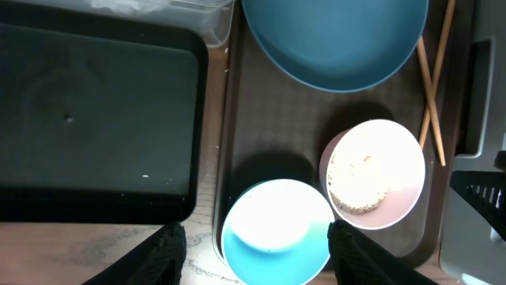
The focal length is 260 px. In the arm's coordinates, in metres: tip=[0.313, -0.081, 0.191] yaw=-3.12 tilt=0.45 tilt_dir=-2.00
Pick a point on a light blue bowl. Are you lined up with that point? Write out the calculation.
Light blue bowl: pixel (340, 43)
Going straight down, the gripper lands at: (217, 163)
Error right in the image ≈ 0.144 m
Error up in the image ≈ 0.142 m
Image right, in the arm's axes = (cos(yaw), sin(yaw)) = (cos(-3.12), sin(-3.12)) = (-1.000, -0.022)
Image up, in the arm's axes = (-sin(yaw), cos(yaw)) = (0.022, -1.000)
Move = error right × image right + error up × image up = 0.144 × (-1.000, -0.022) + 0.142 × (0.022, -1.000) = (-0.141, -0.145) m
Target = tip + move = (0.313, -0.081) + (-0.141, -0.145) = (0.172, -0.226) m
Length of the move = √((-0.141)² + (-0.145)²) = 0.202 m
Lined up (within 0.02 m)? 0.202 ≥ 0.02, so no
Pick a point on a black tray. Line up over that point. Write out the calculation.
Black tray: pixel (103, 75)
Going straight down, the gripper lands at: (217, 163)
Error right in the image ≈ -0.115 m
Error up in the image ≈ 0.093 m
Image right, in the arm's axes = (cos(yaw), sin(yaw)) = (cos(-3.12), sin(-3.12)) = (-1.000, -0.022)
Image up, in the arm's axes = (-sin(yaw), cos(yaw)) = (0.022, -1.000)
Move = error right × image right + error up × image up = -0.115 × (-1.000, -0.022) + 0.093 × (0.022, -1.000) = (0.117, -0.090) m
Target = tip + move = (0.313, -0.081) + (0.117, -0.090) = (0.430, -0.171) m
Length of the move = √(0.117² + (-0.090)²) = 0.148 m
Already lined up (within 0.02 m)? 0.148 ≥ 0.02, so no
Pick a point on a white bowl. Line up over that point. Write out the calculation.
White bowl: pixel (380, 138)
Going straight down, the gripper lands at: (217, 163)
Error right in the image ≈ 0.186 m
Error up in the image ≈ 0.030 m
Image right, in the arm's axes = (cos(yaw), sin(yaw)) = (cos(-3.12), sin(-3.12)) = (-1.000, -0.022)
Image up, in the arm's axes = (-sin(yaw), cos(yaw)) = (0.022, -1.000)
Move = error right × image right + error up × image up = 0.186 × (-1.000, -0.022) + 0.030 × (0.022, -1.000) = (-0.185, -0.034) m
Target = tip + move = (0.313, -0.081) + (-0.185, -0.034) = (0.128, -0.115) m
Length of the move = √((-0.185)² + (-0.034)²) = 0.188 m
Already lined up (within 0.02 m)? 0.188 ≥ 0.02, so no
